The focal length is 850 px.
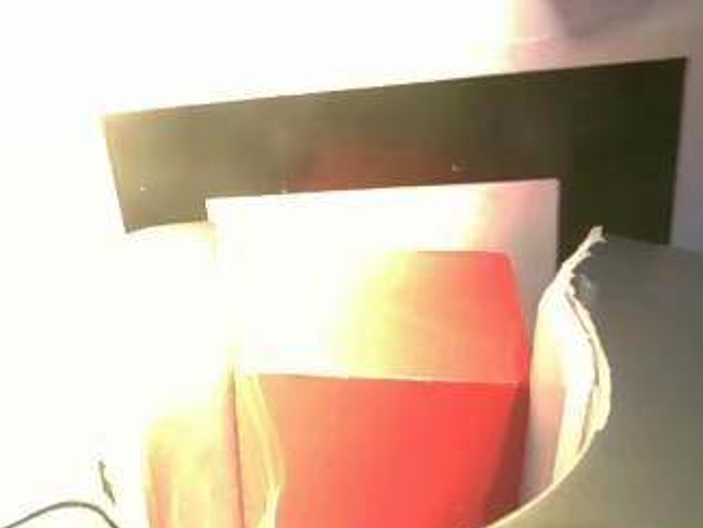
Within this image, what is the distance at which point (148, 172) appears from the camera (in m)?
0.152

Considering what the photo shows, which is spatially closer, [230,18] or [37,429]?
[230,18]

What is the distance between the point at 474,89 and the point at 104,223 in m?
0.072

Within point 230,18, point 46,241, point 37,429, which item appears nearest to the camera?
point 230,18

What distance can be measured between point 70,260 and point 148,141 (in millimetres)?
31

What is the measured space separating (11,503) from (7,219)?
0.251 ft

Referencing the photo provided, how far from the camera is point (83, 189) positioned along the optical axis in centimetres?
15.5

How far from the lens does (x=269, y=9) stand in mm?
138

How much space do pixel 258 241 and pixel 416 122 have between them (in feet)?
0.117

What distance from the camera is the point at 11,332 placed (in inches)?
6.76

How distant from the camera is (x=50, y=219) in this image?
15.9 centimetres

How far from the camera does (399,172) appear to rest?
0.485 feet

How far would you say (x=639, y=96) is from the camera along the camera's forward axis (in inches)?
5.45

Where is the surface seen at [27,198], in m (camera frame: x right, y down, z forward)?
(-0.063, -0.013, 0.158)

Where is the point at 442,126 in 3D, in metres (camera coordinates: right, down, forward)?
(0.014, -0.022, 0.143)

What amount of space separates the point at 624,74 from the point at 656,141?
0.040 ft

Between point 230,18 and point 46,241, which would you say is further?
point 46,241

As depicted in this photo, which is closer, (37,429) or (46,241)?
(46,241)

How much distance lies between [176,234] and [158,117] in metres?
0.022

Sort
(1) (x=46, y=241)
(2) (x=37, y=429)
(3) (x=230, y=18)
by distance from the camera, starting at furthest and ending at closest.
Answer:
(2) (x=37, y=429) > (1) (x=46, y=241) > (3) (x=230, y=18)

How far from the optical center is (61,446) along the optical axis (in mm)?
185

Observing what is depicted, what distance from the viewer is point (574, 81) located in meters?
0.138

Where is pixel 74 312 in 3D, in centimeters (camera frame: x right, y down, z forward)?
(-5.7, 1.0, 16.8)
